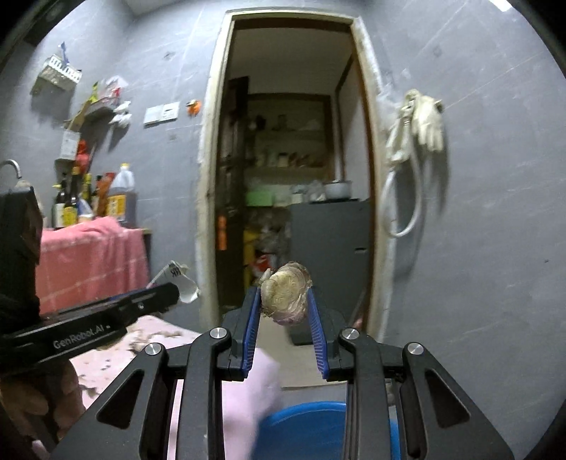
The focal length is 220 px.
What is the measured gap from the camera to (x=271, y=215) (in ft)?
6.37

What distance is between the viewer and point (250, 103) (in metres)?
1.97

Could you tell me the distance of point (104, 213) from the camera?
621 mm

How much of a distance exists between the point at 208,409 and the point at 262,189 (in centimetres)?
208.4

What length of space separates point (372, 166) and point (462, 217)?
1.528 feet

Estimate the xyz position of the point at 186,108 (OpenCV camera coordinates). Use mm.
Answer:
(-390, -532, 733)

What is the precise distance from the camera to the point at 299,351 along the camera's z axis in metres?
1.16

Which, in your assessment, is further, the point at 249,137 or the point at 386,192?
the point at 249,137

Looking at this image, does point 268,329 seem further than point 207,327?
Yes

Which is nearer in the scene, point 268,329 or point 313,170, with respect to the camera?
point 268,329

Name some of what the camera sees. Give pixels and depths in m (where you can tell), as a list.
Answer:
- doorway (291, 178): 2.070 m
- blue bucket (304, 427)
- hose (419, 202): 0.655 m
- pink towel (88, 254)
- wrapper (180, 280): 0.168 m

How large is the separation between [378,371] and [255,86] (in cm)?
232.9

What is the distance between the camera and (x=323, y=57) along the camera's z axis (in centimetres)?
131.7

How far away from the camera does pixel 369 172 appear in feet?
2.90

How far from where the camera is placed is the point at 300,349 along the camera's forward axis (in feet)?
3.86

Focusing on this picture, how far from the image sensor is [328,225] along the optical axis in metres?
1.15

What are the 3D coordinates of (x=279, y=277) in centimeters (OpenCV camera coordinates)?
(0.0, 2.4, 12.1)

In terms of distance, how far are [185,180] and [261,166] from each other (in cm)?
133.5
